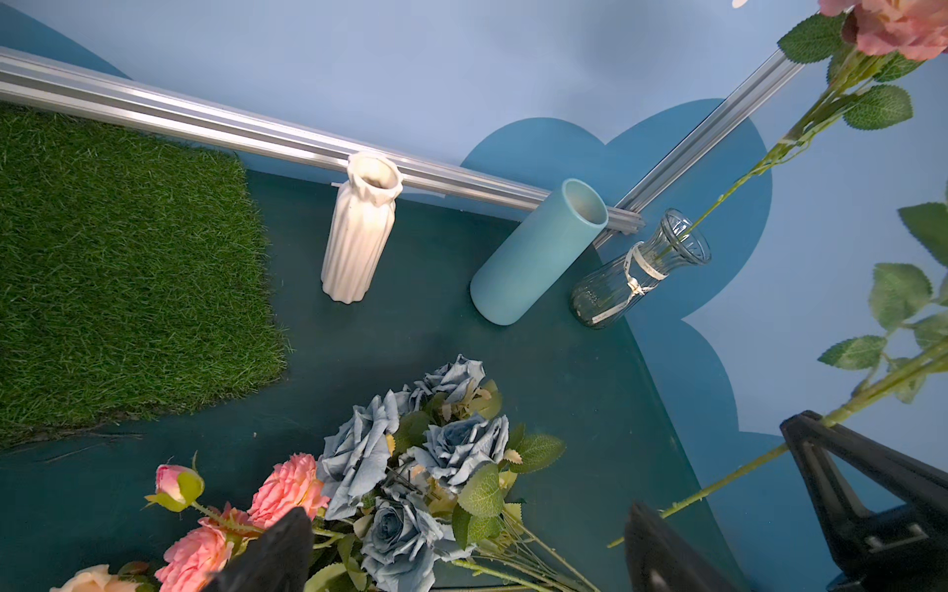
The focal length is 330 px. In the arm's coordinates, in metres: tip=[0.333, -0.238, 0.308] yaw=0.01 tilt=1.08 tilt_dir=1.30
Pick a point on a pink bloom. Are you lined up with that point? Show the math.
Pink bloom: pixel (291, 488)
Going straight down, the gripper lands at: (330, 525)
Gap right in the image ≈ -0.040 m
Gap up in the image ≈ 0.023 m
Image right, in the arm's axes = (cos(yaw), sin(yaw)) = (cos(0.01), sin(0.01)) = (1.000, 0.010)
Image up, in the arm's axes = (-sin(yaw), cos(yaw)) = (-0.010, 1.000)
Move = gap right · image right + gap up · image up = -0.040 · (1.000, 0.010) + 0.023 · (-0.010, 1.000) = (-0.040, 0.023) m
Target = tip + move = (0.333, -0.238) + (-0.040, 0.023) = (0.293, -0.215) m
Distance to move = √((-0.040)² + 0.023²) = 0.046 m
Lined up (within 0.02 m)? 0.046 ≥ 0.02, so no
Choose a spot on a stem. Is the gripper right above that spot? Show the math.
Stem: pixel (479, 570)
Going straight down, the gripper lands at: (330, 525)
Gap right in the image ≈ 0.161 m
Gap up in the image ≈ -0.039 m
Image right, in the arm's axes = (cos(yaw), sin(yaw)) = (cos(0.01), sin(0.01)) = (1.000, 0.010)
Image up, in the arm's axes = (-sin(yaw), cos(yaw)) = (-0.010, 1.000)
Move = gap right · image right + gap up · image up = 0.161 · (1.000, 0.010) + (-0.039) · (-0.010, 1.000) = (0.161, -0.037) m
Target = tip + move = (0.333, -0.238) + (0.161, -0.037) = (0.494, -0.275) m
Distance to move = √(0.161² + (-0.037)²) = 0.165 m
Lined up (within 0.02 m)? 0.165 ≥ 0.02, so no
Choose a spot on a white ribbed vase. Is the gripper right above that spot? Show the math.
White ribbed vase: pixel (363, 216)
Going straight down, the gripper lands at: (330, 525)
Gap right in the image ≈ -0.035 m, ignoring height (the point only appears right of the landing spot because of the viewpoint)
Gap up in the image ≈ 0.226 m
Image right, in the arm's axes = (cos(yaw), sin(yaw)) = (cos(0.01), sin(0.01)) = (1.000, 0.010)
Image up, in the arm's axes = (-sin(yaw), cos(yaw)) = (-0.010, 1.000)
Move = gap right · image right + gap up · image up = -0.035 · (1.000, 0.010) + 0.226 · (-0.010, 1.000) = (-0.037, 0.226) m
Target = tip + move = (0.333, -0.238) + (-0.037, 0.226) = (0.296, -0.012) m
Distance to move = √((-0.037)² + 0.226²) = 0.229 m
Lined up (within 0.02 m)? 0.229 ≥ 0.02, so no
